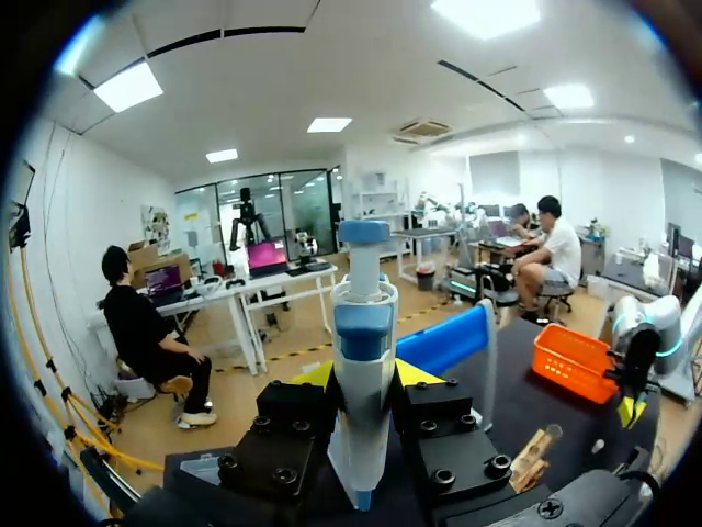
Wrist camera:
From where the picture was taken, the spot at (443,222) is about 3.62m away.
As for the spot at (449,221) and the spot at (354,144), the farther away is the spot at (354,144).
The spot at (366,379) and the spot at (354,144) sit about 5.08m from each other.
